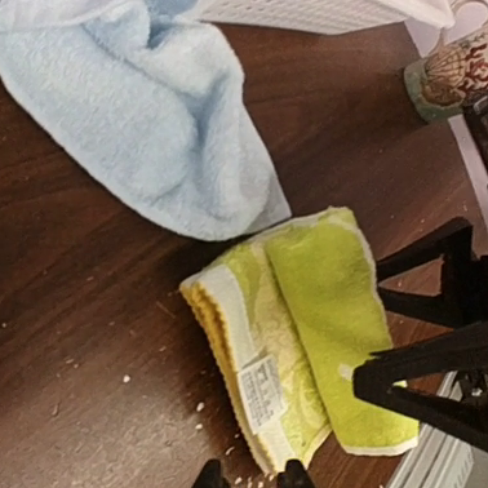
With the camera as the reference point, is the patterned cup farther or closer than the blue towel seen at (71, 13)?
farther
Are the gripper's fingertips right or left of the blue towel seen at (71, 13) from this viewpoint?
right
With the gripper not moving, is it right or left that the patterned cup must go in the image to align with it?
left
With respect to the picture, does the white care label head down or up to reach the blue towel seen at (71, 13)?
up
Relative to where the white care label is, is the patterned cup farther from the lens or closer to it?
farther
